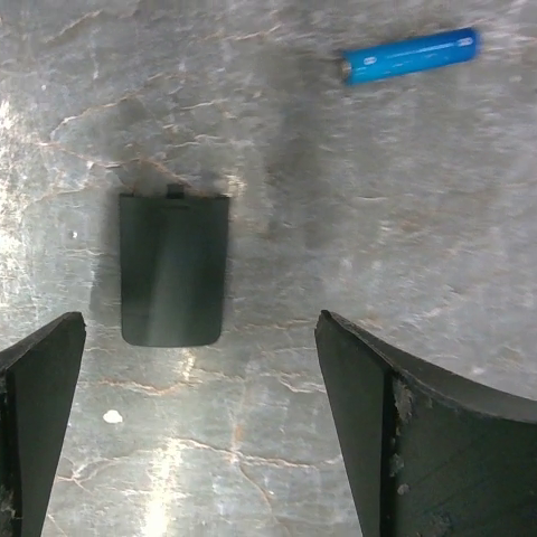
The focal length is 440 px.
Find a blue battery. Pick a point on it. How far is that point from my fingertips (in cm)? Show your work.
Where the fingertips would meet: at (198, 322), depth ≈ 14.9 cm
Blue battery: at (442, 49), depth ≈ 13.6 cm
Ahead = object depth - fingertip depth = 13.6 - 14.9 = -1.3 cm
Right of the fingertips ≈ 7.7 cm
Down from the fingertips ≈ -8.7 cm
Straight-line distance = √(ahead² + right² + down²) = √((-1.3)² + 7.7² + (-8.7)²) = 11.7 cm
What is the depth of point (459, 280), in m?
0.173
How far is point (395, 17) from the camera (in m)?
0.141
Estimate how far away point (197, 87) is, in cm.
14.2
